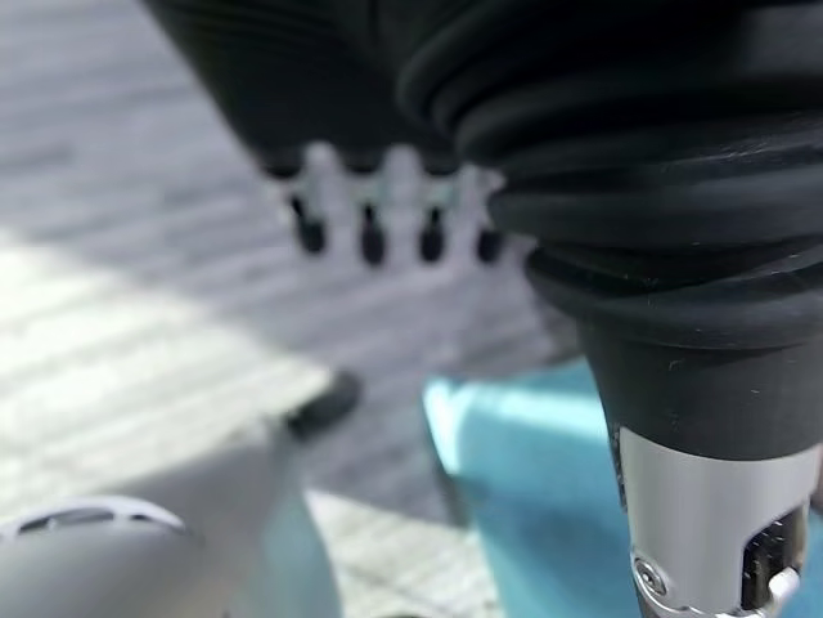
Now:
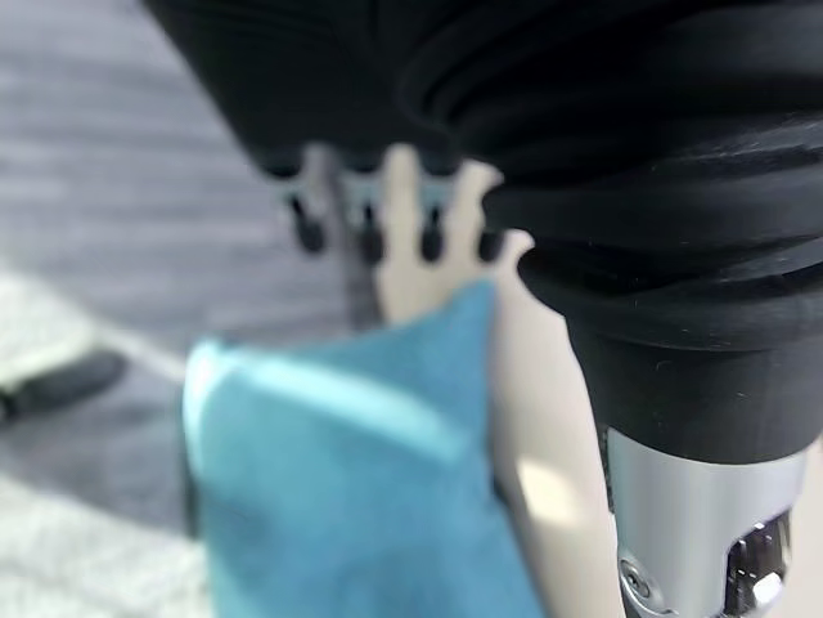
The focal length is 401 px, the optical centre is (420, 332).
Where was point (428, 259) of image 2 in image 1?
on the gripper
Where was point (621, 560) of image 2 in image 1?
on the gripper
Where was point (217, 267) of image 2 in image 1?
[425, 314]
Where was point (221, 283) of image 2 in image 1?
[431, 328]
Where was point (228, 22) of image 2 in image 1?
on the gripper
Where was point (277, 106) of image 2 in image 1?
on the gripper
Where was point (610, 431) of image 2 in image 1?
on the gripper
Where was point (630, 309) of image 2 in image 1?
on the gripper
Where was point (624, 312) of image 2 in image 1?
on the gripper
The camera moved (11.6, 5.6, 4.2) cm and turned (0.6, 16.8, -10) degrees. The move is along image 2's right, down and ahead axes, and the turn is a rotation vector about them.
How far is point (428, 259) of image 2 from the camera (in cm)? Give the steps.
Same point in image 1: it moves with the camera, so can't triangulate
Depth ≈ 20.1 cm
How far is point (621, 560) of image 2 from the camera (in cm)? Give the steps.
Same point in image 1: it moves with the camera, so can't triangulate
Depth ≈ 10.9 cm
